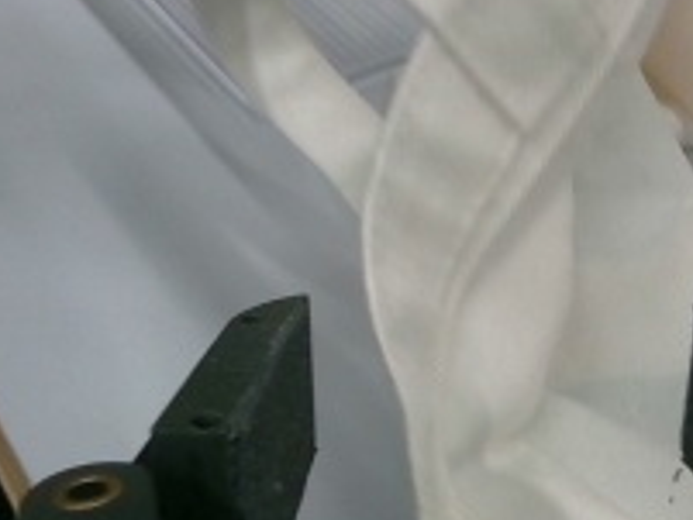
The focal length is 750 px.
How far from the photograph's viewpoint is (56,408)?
0.19 meters

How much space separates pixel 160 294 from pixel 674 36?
0.574 feet

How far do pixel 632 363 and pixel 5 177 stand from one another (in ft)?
0.62

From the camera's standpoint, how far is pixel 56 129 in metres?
0.25

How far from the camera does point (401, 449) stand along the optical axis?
178mm

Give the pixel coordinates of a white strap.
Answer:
[518, 235]

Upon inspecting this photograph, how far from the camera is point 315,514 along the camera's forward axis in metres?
0.17

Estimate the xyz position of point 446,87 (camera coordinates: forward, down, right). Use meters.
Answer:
(0.128, -0.029, 0.017)

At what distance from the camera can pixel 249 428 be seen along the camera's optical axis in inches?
2.98

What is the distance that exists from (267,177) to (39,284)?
0.235 feet

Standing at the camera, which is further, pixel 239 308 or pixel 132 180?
pixel 132 180

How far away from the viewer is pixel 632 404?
0.18 m

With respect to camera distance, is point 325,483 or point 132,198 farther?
point 132,198

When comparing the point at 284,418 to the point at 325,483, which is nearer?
the point at 284,418

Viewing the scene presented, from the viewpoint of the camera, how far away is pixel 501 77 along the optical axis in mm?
128

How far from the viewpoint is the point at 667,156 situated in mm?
203

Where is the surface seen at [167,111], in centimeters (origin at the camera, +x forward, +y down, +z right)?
(25.8, -4.8, -5.8)

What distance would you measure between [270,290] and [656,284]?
0.10 metres
